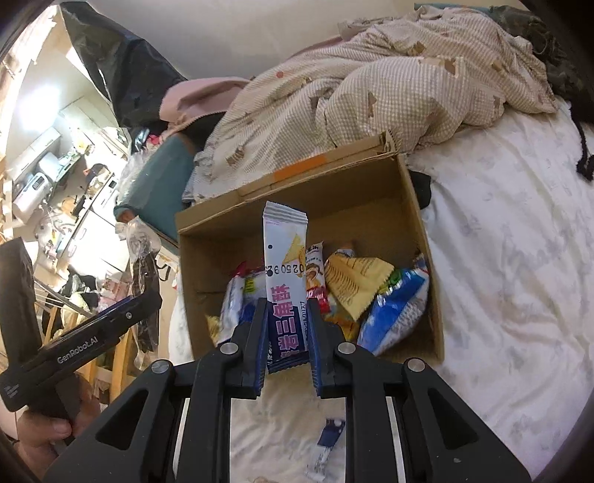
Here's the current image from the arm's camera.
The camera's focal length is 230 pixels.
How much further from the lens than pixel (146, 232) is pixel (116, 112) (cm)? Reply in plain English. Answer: Around 49.9 centimetres, I think.
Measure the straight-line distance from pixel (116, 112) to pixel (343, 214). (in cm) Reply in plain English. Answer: Somewhere around 110.8 centimetres.
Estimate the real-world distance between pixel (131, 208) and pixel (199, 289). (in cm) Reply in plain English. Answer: 38.4 centimetres
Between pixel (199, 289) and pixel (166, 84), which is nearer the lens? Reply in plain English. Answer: Pretty sure it's pixel (199, 289).
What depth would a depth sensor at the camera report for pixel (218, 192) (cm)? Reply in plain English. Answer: Depth: 63.7 centimetres.
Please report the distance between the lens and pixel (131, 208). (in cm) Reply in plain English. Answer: 49.3 centimetres or so.
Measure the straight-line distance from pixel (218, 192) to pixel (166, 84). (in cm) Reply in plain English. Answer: Best guess: 68.2 centimetres.
